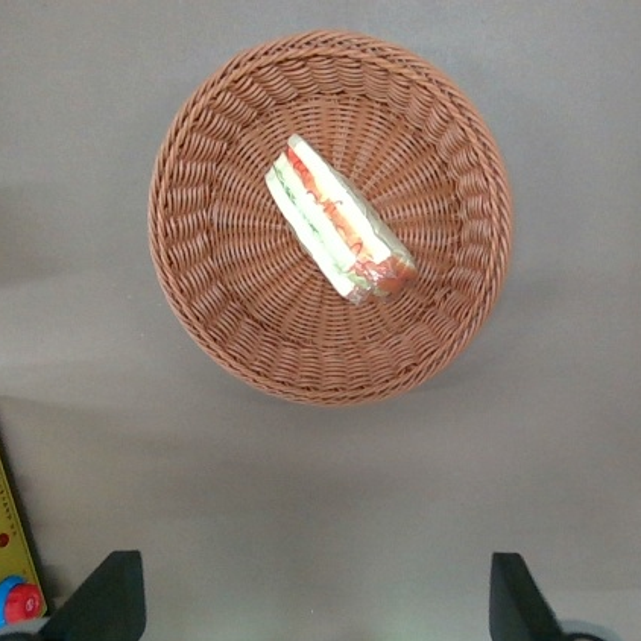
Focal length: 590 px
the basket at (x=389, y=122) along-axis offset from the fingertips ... 35.6 cm
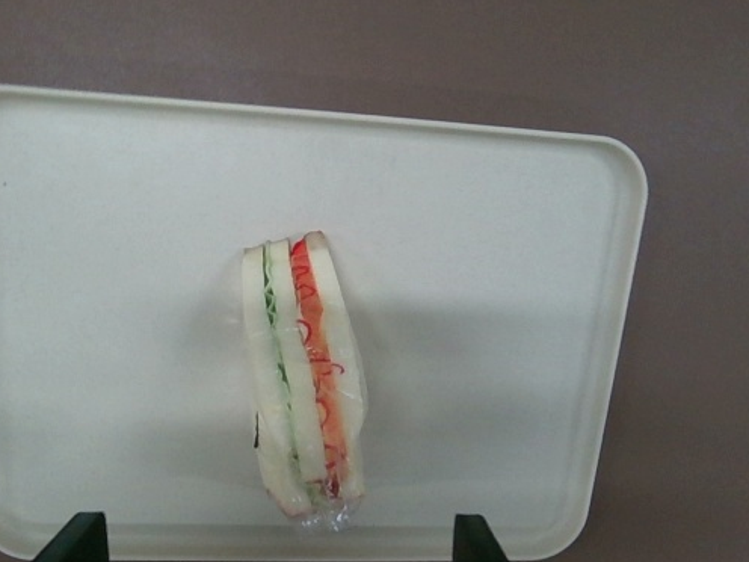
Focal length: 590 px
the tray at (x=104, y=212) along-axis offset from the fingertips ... 17.0 cm
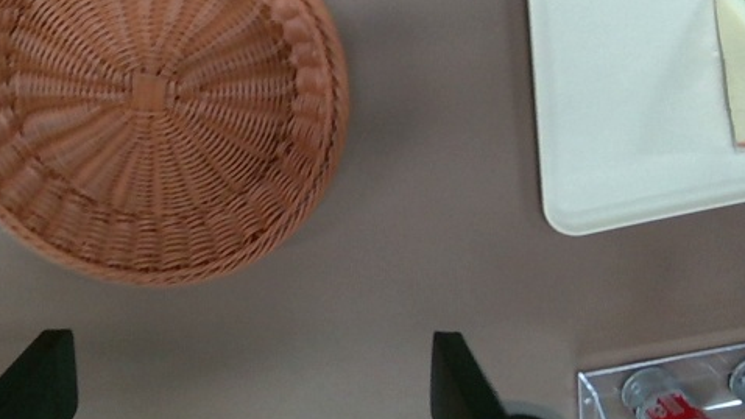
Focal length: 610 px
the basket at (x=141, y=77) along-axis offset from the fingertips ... 31.3 cm
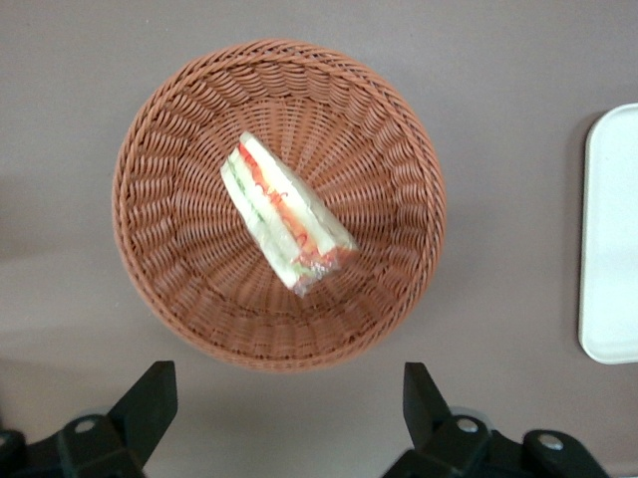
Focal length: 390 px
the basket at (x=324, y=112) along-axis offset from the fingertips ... 21.7 cm
